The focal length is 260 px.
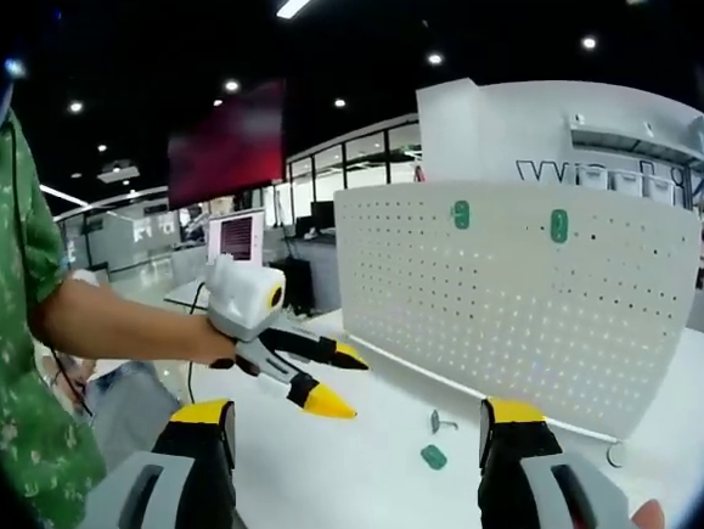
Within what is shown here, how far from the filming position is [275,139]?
653 millimetres

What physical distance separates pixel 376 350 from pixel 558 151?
2611 millimetres

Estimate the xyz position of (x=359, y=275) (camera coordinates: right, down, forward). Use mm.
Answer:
(16, 25, 580)

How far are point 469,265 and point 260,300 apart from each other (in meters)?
0.309

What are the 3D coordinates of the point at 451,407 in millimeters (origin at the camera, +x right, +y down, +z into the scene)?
(173, 246, 370)

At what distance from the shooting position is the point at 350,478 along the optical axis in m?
0.254

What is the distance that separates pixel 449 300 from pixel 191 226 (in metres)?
4.954

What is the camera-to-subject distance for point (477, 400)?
37.5 cm

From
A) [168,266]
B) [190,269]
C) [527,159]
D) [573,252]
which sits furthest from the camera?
[168,266]

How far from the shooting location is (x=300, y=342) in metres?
0.282

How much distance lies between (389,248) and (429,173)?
8.233 feet

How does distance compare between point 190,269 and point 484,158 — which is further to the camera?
point 190,269

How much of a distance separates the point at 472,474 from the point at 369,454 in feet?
0.506

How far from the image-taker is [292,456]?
292 millimetres

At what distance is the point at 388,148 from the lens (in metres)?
3.759

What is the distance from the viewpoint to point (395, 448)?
0.303 metres

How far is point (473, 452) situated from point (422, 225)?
14.92 inches

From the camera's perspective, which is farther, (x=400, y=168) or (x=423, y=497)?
(x=400, y=168)

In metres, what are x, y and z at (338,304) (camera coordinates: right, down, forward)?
(-0.133, 0.397, 2.525)

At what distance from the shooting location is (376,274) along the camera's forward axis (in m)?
0.539

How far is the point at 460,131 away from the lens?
2.305 m

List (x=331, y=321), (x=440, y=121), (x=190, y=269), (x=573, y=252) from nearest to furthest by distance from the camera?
(x=573, y=252)
(x=331, y=321)
(x=440, y=121)
(x=190, y=269)

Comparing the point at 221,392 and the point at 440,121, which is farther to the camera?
the point at 440,121
